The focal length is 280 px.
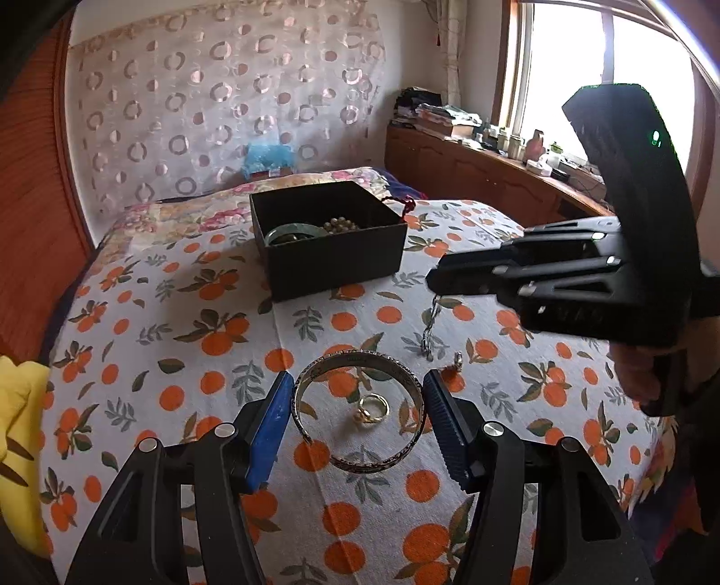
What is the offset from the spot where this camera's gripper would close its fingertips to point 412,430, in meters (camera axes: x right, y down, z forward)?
(0.034, 0.044, 0.031)

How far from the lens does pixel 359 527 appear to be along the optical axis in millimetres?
115

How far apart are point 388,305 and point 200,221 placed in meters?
1.067

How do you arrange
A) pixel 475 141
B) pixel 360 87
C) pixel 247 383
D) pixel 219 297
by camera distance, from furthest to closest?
pixel 360 87, pixel 475 141, pixel 219 297, pixel 247 383

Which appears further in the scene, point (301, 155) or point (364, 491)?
point (301, 155)

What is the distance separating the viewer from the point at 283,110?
61.65 inches

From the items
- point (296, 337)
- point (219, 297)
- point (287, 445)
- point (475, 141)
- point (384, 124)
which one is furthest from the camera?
point (384, 124)

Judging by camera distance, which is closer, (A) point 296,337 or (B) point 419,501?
(B) point 419,501

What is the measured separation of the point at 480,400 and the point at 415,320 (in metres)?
0.088

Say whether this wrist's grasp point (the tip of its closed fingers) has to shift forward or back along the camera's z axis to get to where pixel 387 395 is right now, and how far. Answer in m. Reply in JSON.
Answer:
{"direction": "forward", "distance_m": 0.049}

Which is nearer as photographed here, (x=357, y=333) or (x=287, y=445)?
(x=287, y=445)

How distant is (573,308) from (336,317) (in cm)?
17.8

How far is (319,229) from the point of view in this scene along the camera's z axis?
282mm

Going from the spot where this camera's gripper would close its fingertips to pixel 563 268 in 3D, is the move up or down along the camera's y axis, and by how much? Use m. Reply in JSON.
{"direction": "up", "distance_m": 0.052}

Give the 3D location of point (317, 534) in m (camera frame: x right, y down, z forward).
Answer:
(-0.023, 0.123, 0.110)

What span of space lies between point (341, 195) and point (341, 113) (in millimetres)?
1920

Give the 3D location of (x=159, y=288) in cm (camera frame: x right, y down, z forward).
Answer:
(-21.1, -1.9, 23.7)

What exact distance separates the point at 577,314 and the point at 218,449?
0.129 m

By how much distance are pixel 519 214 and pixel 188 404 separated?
1.530m

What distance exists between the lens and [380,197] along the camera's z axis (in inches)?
46.93

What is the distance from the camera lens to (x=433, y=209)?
41.3 cm

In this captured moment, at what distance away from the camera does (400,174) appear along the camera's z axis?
6.702 ft

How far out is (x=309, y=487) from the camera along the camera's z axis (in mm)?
130

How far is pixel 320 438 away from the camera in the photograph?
15.4 centimetres

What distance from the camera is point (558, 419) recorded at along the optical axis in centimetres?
16.4

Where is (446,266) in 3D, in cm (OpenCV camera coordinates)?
(5.1, -2.4, 15.6)

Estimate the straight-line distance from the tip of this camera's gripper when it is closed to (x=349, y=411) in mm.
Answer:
51
